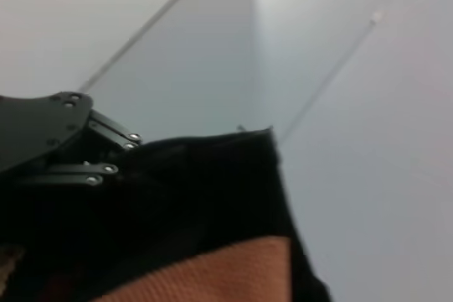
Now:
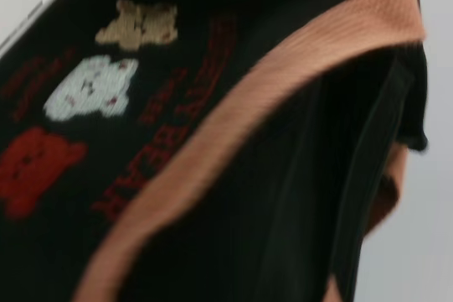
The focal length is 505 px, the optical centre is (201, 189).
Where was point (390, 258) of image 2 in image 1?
out of view
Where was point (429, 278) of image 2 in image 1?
out of view
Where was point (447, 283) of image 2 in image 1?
out of view
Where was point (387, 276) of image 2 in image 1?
out of view
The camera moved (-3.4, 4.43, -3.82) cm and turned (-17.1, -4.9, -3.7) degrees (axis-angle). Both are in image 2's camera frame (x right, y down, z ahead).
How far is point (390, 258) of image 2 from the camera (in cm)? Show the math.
Match in image 1: out of view, so can't triangulate
Estimated depth ~ 44.4 cm
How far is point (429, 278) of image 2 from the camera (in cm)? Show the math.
Match in image 1: out of view, so can't triangulate
Estimated depth ~ 43.3 cm
